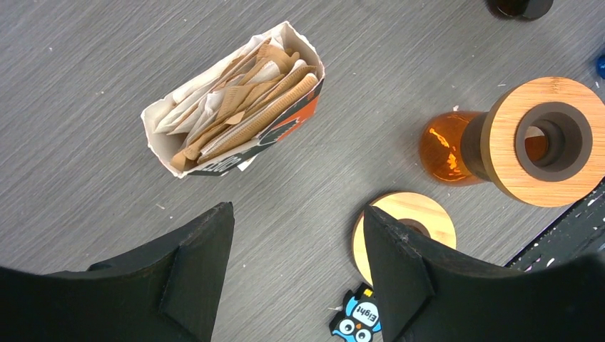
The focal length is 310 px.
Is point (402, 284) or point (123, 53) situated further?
point (123, 53)

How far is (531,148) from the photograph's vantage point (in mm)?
257

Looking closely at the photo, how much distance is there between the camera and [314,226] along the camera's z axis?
1.210 ft

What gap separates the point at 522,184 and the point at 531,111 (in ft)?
0.182

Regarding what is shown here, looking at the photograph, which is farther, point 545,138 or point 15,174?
point 15,174

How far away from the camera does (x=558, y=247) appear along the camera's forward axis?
38.7 cm

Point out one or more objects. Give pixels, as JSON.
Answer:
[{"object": "wooden ring", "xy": [410, 221]}, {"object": "orange carafe", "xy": [528, 142]}]

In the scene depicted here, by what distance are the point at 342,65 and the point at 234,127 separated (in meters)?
0.187

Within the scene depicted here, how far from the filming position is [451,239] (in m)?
0.353

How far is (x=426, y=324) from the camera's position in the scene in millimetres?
74

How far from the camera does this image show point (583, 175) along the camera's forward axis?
0.773 feet

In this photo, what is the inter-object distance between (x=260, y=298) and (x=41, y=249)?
0.259 m

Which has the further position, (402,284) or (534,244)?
(534,244)

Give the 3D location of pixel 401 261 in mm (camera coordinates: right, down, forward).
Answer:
(30, 27, 92)

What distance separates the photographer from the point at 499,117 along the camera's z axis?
0.758 ft

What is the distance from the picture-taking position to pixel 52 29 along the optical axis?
34.3cm

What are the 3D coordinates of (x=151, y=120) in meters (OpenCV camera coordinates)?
(-0.113, -0.039, 0.230)

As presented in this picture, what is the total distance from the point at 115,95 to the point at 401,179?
347 millimetres
